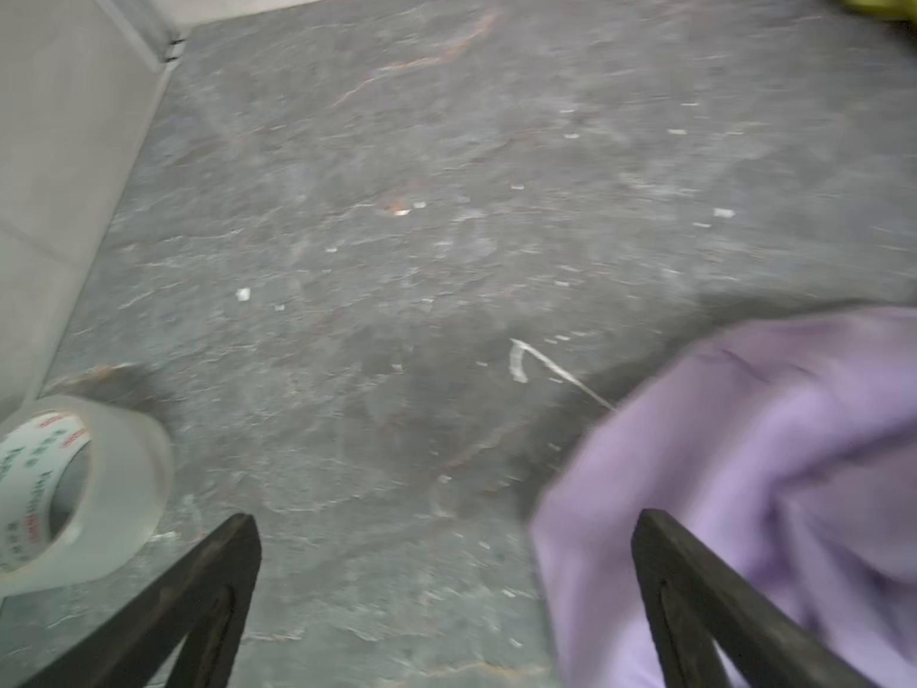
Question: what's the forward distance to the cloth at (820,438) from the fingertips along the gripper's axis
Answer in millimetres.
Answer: Around 52 millimetres to go.

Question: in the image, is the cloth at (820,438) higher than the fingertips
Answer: Yes.

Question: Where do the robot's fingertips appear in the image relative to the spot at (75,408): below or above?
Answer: In the image, the robot's fingertips are below the spot at (75,408).

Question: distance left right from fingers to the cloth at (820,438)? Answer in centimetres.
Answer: Best guess: 14.3 centimetres right.

